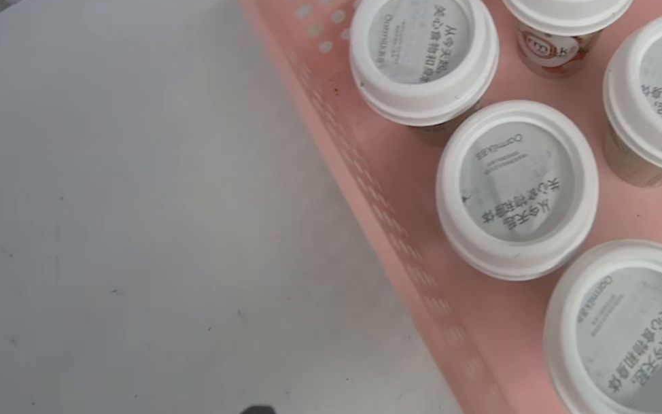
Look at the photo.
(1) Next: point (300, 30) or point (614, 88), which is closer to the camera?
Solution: Point (614, 88).
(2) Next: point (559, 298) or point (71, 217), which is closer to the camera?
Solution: Point (559, 298).
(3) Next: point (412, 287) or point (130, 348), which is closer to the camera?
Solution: Point (412, 287).
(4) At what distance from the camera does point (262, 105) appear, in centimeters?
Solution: 32.0 centimeters.
